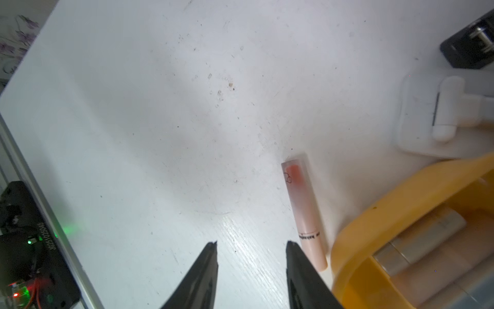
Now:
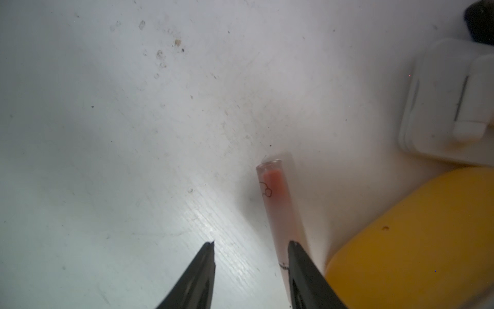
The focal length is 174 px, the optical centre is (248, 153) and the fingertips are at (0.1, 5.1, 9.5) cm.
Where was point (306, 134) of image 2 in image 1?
[318, 140]
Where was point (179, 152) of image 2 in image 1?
[229, 154]
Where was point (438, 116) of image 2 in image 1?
[419, 122]
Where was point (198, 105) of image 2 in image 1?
[242, 123]
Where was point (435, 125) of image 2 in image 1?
[419, 129]
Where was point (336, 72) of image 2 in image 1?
[339, 95]
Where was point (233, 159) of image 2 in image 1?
[265, 158]
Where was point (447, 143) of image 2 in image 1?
[431, 142]
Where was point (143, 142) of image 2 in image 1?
[206, 148]
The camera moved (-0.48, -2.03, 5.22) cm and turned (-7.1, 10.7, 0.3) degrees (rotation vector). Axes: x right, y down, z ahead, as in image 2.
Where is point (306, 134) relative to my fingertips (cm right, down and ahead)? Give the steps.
In image 1: (318, 140)
Lens distortion: small
Without the rotation = (318, 140) rotated by (7.1, -10.7, -0.3) degrees = (283, 119)
Parallax in x = 283 - 306 = -23 px
Pixels from centre = 283 - 248 = 35 px
Depth = (focal length * move right - pixels from centre * move ahead) / parallax = (174 * (-0.48) - 35 * 5.22) / (-23) = (-83.52 - 182.7) / (-23) = -266.22 / (-23) = 11.6 cm
Right of the camera = (x - centre x) * depth / focal length = (306 - 248) * 11.6 / 174 = 3.9 cm
Down from the camera = (y - centre y) * depth / focal length = (134 - 153) * 11.6 / 174 = -1.3 cm
Offset = (right, down, depth) - fingertips = (3.9, -1.3, 11.6) - (0.1, 5.1, 9.5) = (3.8, -6.4, 2.1) cm
Is that point where the fingertips would close? no
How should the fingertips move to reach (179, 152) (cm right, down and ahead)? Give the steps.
In image 1: (229, 154)
Lens distortion: small
Without the rotation = (229, 154) rotated by (7.1, -10.7, -0.3) degrees = (195, 132)
Parallax in y = 132 - 152 = -20 px
Pixels from centre = 132 - 153 = -21 px
Depth = (focal length * move down - pixels from centre * move ahead) / parallax = (174 * (-2.03) - (-21) * 5.22) / (-20) = (-353.22 - (-109.62)) / (-20) = -243.6 / (-20) = 12.2 cm
Right of the camera = (x - centre x) * depth / focal length = (179 - 248) * 12.2 / 174 = -4.8 cm
Down from the camera = (y - centre y) * depth / focal length = (152 - 153) * 12.2 / 174 = -0.1 cm
Offset = (right, down, depth) - fingertips = (-4.8, -0.1, 12.2) - (0.1, 5.1, 9.5) = (-4.9, -5.2, 2.7) cm
Is that point where the fingertips would close? no
